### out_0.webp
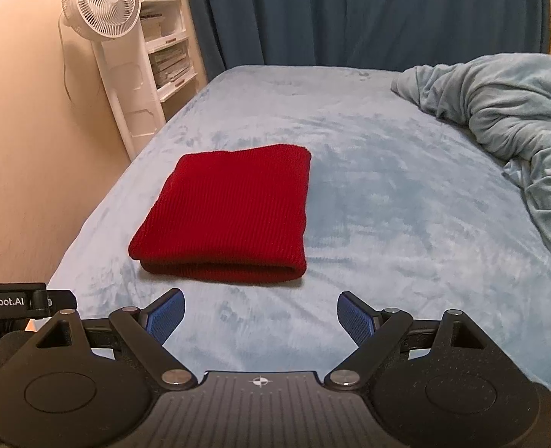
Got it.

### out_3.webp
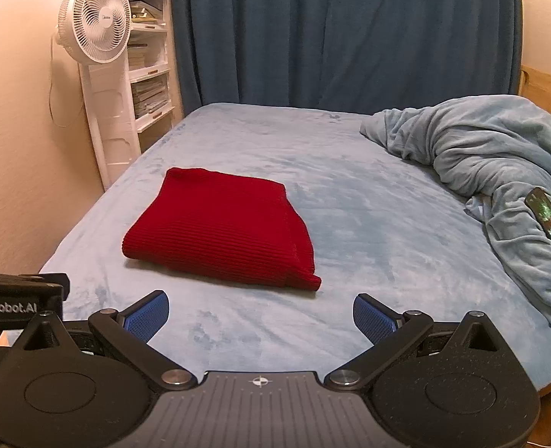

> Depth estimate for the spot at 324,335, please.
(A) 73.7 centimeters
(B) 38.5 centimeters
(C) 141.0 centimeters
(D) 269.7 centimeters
B
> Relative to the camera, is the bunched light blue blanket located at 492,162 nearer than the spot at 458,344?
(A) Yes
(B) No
B
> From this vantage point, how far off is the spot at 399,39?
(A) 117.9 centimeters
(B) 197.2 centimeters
A
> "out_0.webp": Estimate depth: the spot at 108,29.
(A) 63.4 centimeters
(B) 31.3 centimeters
A
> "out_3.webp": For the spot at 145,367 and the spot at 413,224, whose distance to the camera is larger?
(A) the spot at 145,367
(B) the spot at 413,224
B
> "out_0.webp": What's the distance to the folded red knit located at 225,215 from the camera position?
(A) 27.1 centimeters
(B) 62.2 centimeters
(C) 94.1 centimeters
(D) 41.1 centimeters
D
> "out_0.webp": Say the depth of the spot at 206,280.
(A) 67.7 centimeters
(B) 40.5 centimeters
B
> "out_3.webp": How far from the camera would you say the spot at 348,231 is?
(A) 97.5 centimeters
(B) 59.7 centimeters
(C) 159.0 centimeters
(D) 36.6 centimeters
B
